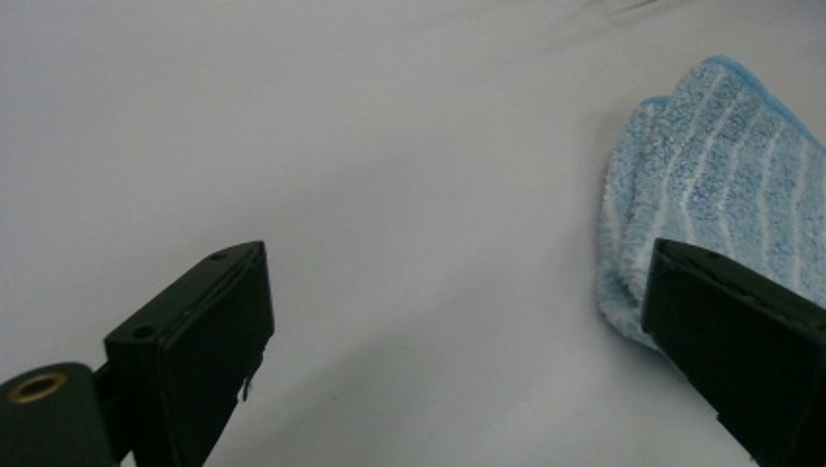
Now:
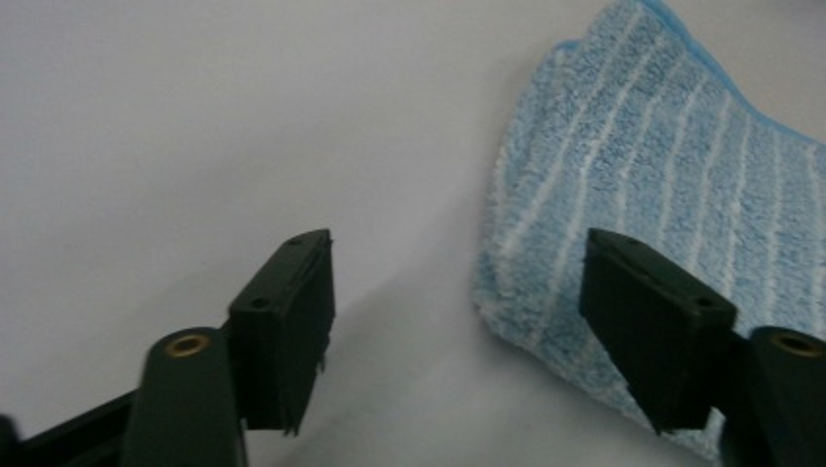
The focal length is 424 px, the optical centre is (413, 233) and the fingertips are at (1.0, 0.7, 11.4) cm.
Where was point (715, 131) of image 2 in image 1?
[798, 171]
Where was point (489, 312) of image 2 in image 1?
[624, 317]
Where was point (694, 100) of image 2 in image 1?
[774, 144]
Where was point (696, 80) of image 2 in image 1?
[774, 128]
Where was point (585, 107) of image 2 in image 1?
[679, 151]
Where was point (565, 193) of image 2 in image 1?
[676, 221]
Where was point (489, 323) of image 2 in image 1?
[623, 327]
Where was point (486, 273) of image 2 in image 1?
[611, 287]
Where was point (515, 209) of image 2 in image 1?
[639, 232]
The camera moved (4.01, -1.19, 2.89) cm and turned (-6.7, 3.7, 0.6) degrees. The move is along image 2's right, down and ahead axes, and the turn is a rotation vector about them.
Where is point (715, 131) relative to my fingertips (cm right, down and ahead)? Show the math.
Match in image 1: (798, 171)
Lens distortion: small
Corrected for the turn = (798, 171) rotated by (6.7, -3.7, -0.6) degrees = (758, 120)
Parallax in x = 758 - 715 = 43 px
Pixels from centre = 758 - 413 = 345 px
Depth = (focal length * move right - pixels from centre * move ahead) / parallax = (424 * 4.01 - 345 * 2.89) / 43 = (1700.24 - 997.05) / 43 = 703.19 / 43 = 16.4 cm
Right of the camera ~ 11.9 cm
Down from the camera ~ -4.0 cm
Offset = (right, down, depth) - fingertips = (11.9, -4.0, 16.4) - (1.0, 0.7, 11.4) = (10.9, -4.7, 5.0) cm
Between the fingers? no
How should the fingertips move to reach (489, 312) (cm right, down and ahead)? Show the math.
Match in image 1: (624, 317)
Lens distortion: small
Corrected for the turn = (624, 317) rotated by (6.7, -3.7, -0.6) degrees = (588, 263)
Parallax in x = 588 - 489 = 99 px
Pixels from centre = 588 - 413 = 175 px
Depth = (focal length * move right - pixels from centre * move ahead) / parallax = (424 * 4.01 - 175 * 2.89) / 99 = (1700.24 - 505.75) / 99 = 1194.49 / 99 = 12.1 cm
Right of the camera = (x - centre x) * depth / focal length = (489 - 413) * 12.1 / 424 = 2.2 cm
Down from the camera = (y - centre y) * depth / focal length = (312 - 233) * 12.1 / 424 = 2.3 cm
Offset = (right, down, depth) - fingertips = (2.2, 2.3, 12.1) - (1.0, 0.7, 11.4) = (1.2, 1.6, 0.7) cm
Between the fingers? maybe
